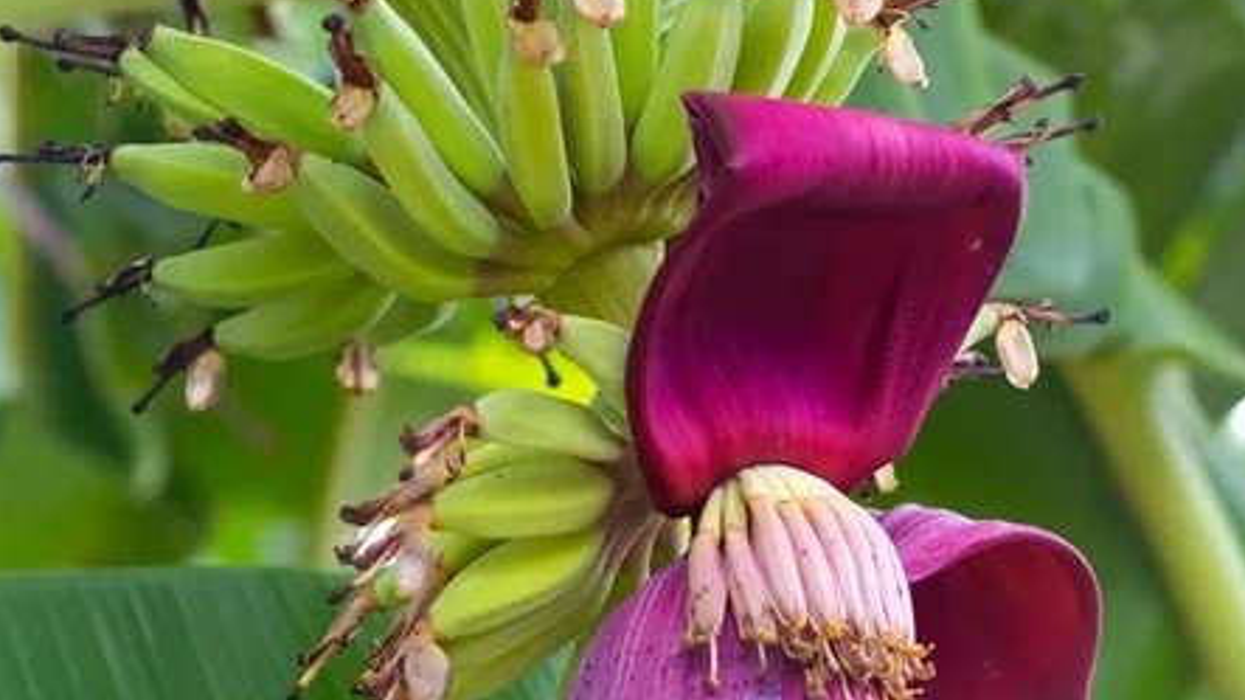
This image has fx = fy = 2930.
What's the minimum gripper opening that fits around the unripe banana at pixel (392, 237)? Tell me briefly.

Just about 0.018 m.

